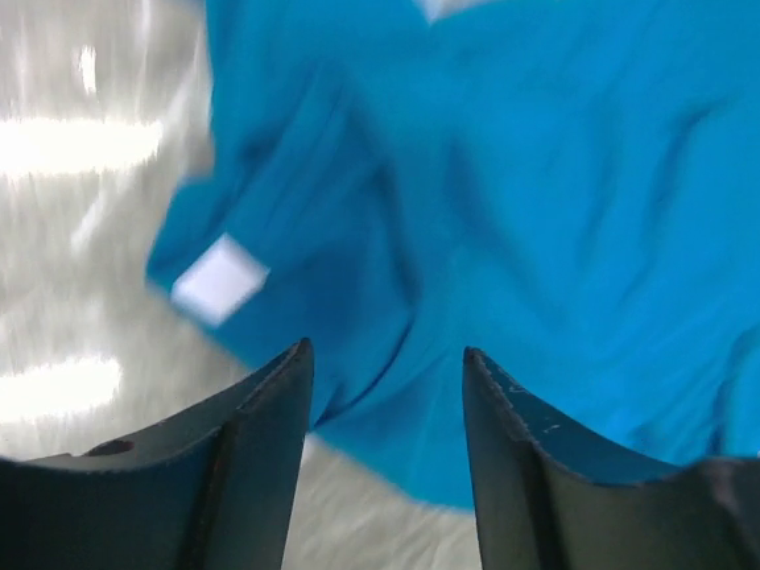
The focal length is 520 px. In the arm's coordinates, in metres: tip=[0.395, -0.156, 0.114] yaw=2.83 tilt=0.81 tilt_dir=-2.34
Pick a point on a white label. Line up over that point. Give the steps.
White label: pixel (226, 276)
Going straight down, the gripper lands at: (306, 301)
Offset right in the image ≈ -0.034 m
Offset up in the image ≈ 0.015 m
Image right, in the arm's axes = (cos(yaw), sin(yaw)) = (cos(2.83), sin(2.83)) = (-0.952, 0.307)
Image up, in the arm's axes = (-sin(yaw), cos(yaw)) = (-0.307, -0.952)
Move = offset right × image right + offset up × image up = -0.034 × (-0.952, 0.307) + 0.015 × (-0.307, -0.952) = (0.028, -0.025) m
Target = tip + move = (0.395, -0.156) + (0.028, -0.025) = (0.423, -0.181) m
Length of the move = √(0.028² + (-0.025)²) = 0.038 m
Lined up before moving (within 0.02 m)? 0.038 ≥ 0.02, so no
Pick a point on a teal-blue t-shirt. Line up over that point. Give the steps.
Teal-blue t-shirt: pixel (574, 186)
Going straight down, the gripper lands at: (306, 301)
Offset right in the image ≈ 0.150 m
Offset up in the image ≈ 0.054 m
Image right, in the arm's axes = (cos(yaw), sin(yaw)) = (cos(2.83), sin(2.83)) = (-0.952, 0.307)
Image up, in the arm's axes = (-sin(yaw), cos(yaw)) = (-0.307, -0.952)
Move = offset right × image right + offset up × image up = 0.150 × (-0.952, 0.307) + 0.054 × (-0.307, -0.952) = (-0.159, -0.005) m
Target = tip + move = (0.395, -0.156) + (-0.159, -0.005) = (0.236, -0.161) m
Length of the move = √((-0.159)² + (-0.005)²) = 0.159 m
Lined up before moving (within 0.02 m)? 0.159 ≥ 0.02, so no
